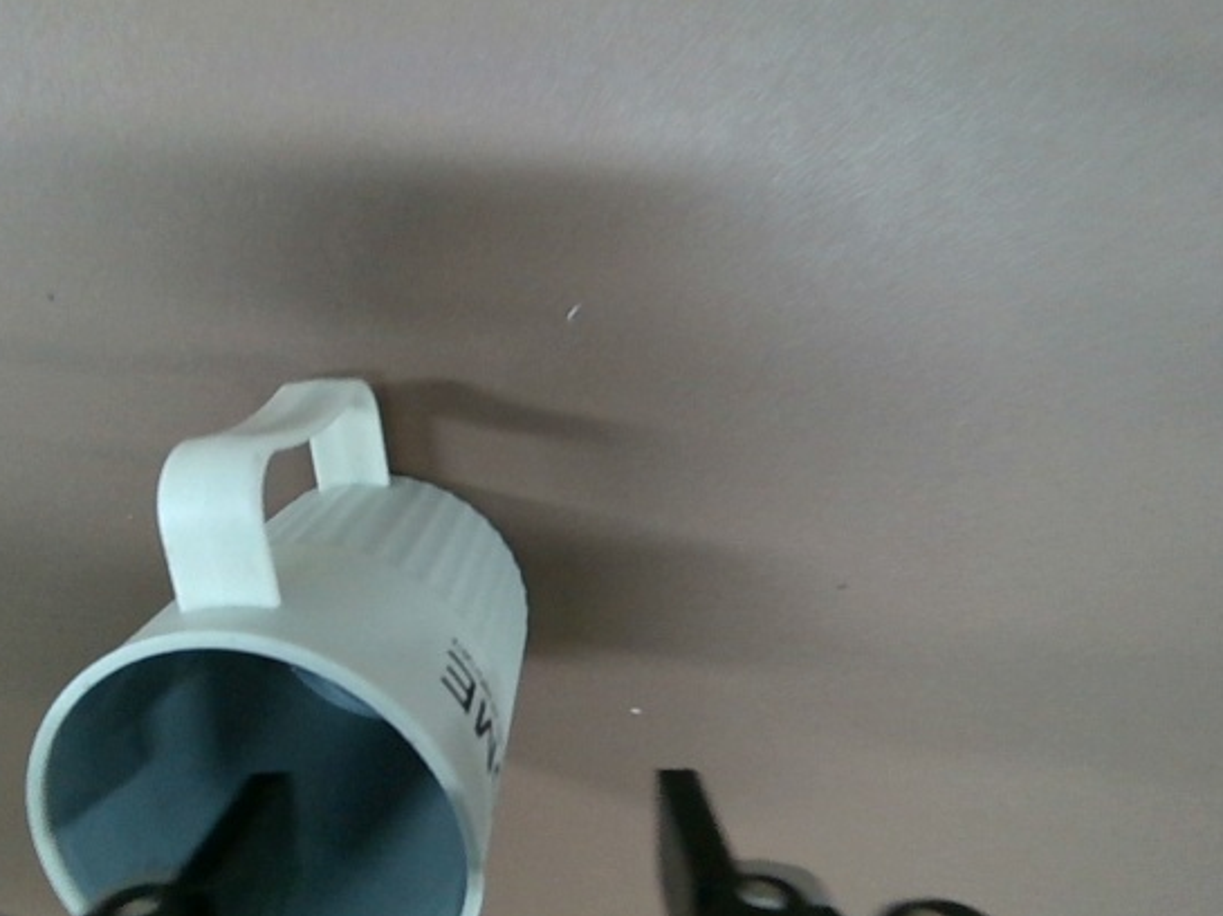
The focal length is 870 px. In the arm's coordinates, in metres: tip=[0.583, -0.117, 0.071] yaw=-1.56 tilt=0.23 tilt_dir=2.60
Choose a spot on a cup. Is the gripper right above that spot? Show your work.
Cup: at (317, 665)
Where the gripper would land: (475, 802)
Error right in the image ≈ -0.021 m
Error up in the image ≈ 0.040 m
Image right, in the arm's axes = (cos(yaw), sin(yaw)) = (cos(-1.56), sin(-1.56)) = (0.011, -1.000)
Image up, in the arm's axes = (-sin(yaw), cos(yaw)) = (1.000, 0.011)
Move = error right × image right + error up × image up = -0.021 × (0.011, -1.000) + 0.040 × (1.000, 0.011) = (0.040, 0.021) m
Target = tip + move = (0.583, -0.117) + (0.040, 0.021) = (0.623, -0.096) m
Length of the move = √(0.040² + 0.021²) = 0.045 m
Lined up (within 0.02 m)? 0.045 ≥ 0.02, so no
